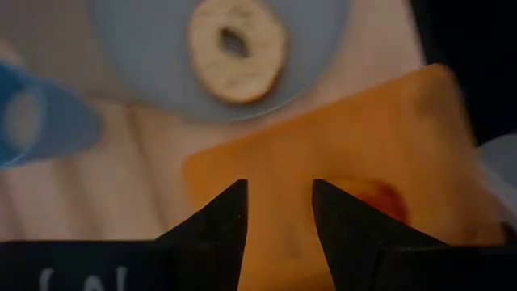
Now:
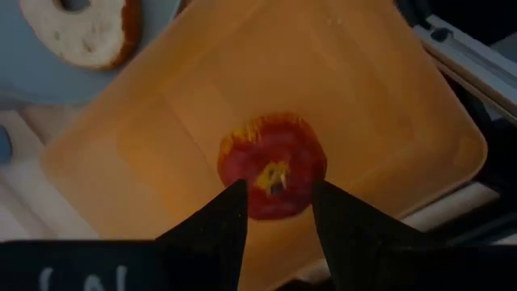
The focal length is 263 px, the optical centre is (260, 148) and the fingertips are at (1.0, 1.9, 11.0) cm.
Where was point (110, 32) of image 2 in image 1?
[255, 79]
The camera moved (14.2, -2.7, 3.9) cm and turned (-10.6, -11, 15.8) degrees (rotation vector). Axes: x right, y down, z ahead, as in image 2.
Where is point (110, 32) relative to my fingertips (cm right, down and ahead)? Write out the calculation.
In image 1: (255, 79)
Lens distortion: small
Without the rotation = (255, 79) rotated by (10.6, 11, -15.8) degrees = (280, 21)
Disparity in x = 280 - 110 = 170 px
Pixels from centre = 280 - 260 = 20 px
Depth = (focal length × move right - pixels from centre × move ahead) / disparity = (263 × 14.2 - 20 × 3.9) / 170 = (3734.6 - 78) / 170 = 3656.6 / 170 = 21.5 cm
Right of the camera ≈ -12.4 cm
Down from the camera ≈ -9.6 cm
From the fingertips = (right, down, depth) - fingertips = (-12.4, -9.6, 21.5) - (1.0, 1.9, 11.0) = (-13.4, -11.5, 10.5) cm
Is that point where the fingertips would close? no
